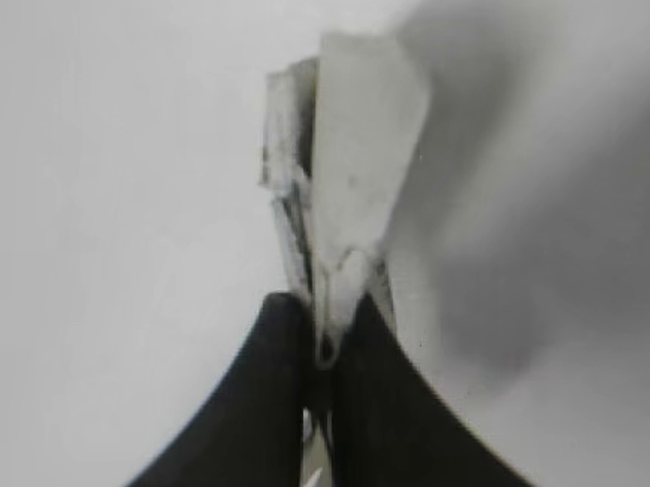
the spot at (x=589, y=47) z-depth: 12.8 cm
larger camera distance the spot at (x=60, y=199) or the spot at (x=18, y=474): the spot at (x=18, y=474)
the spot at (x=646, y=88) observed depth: 12.9 cm
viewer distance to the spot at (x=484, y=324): 16.3 cm
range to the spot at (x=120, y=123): 15.9 cm
